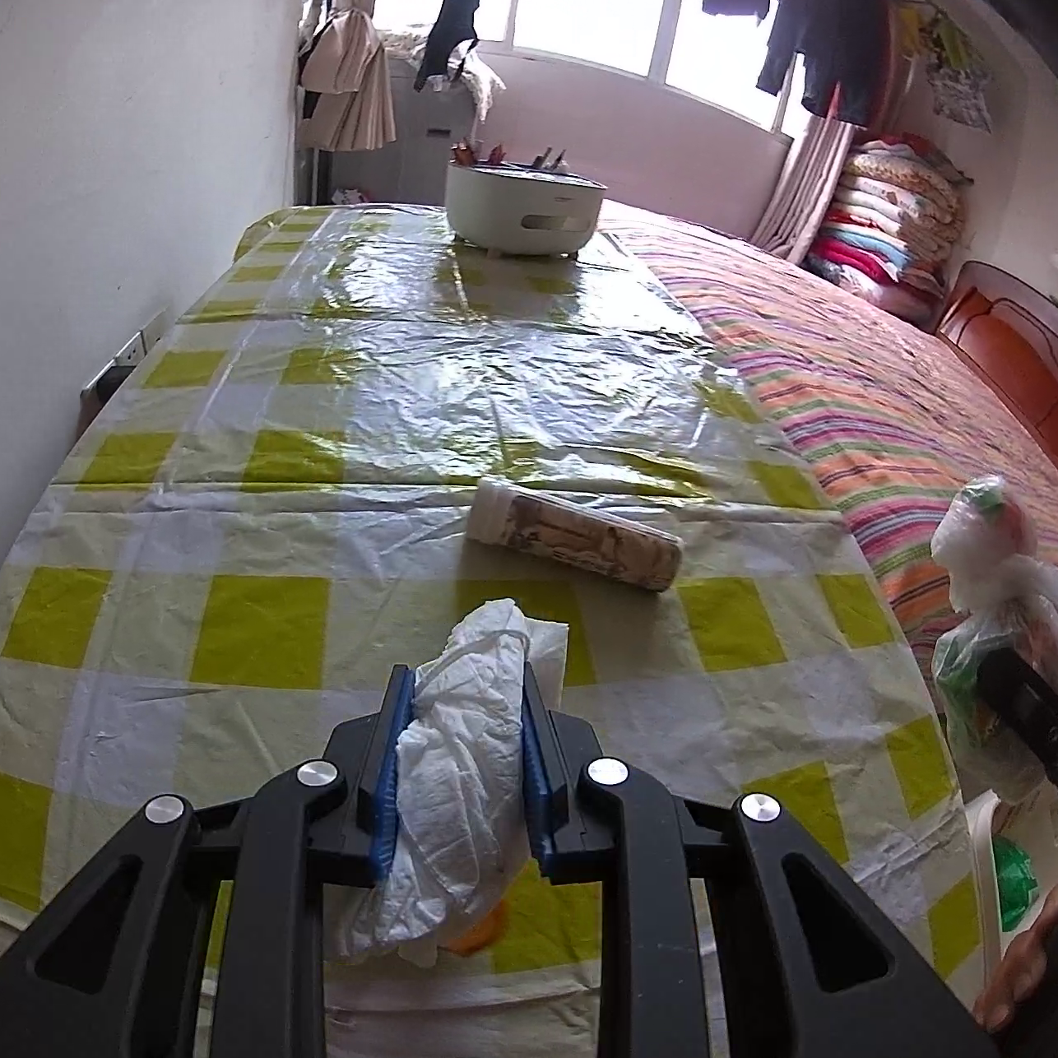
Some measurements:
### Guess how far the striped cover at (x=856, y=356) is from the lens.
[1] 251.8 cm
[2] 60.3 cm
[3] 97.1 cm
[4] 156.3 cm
2

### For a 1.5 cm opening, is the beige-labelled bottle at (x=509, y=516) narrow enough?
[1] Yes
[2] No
2

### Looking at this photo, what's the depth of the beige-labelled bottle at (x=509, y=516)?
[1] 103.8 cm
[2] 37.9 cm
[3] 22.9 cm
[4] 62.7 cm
3

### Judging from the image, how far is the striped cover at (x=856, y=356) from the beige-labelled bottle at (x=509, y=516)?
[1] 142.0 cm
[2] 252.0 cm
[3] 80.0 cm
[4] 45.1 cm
3

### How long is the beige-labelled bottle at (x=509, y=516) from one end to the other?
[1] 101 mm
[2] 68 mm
1

